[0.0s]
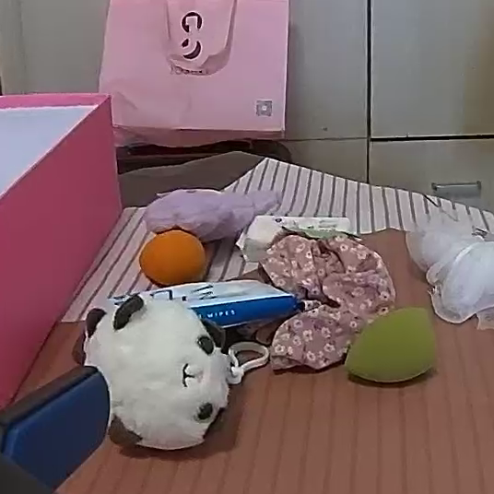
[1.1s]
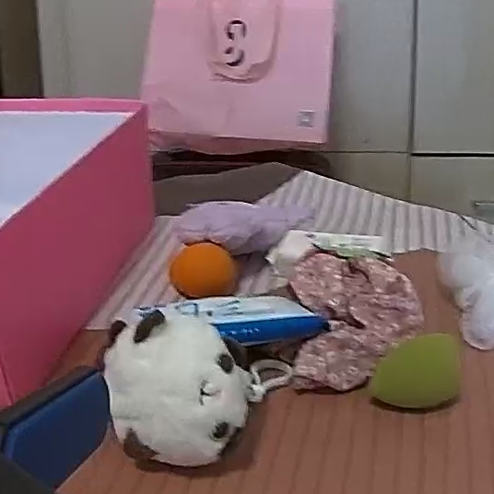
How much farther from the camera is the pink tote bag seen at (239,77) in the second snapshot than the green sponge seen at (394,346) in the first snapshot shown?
28.5 inches.
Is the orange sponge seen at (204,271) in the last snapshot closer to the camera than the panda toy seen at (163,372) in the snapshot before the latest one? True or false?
False.
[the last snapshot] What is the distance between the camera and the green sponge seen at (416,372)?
14.6 inches.
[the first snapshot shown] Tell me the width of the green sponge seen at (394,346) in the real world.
2.0 inches.
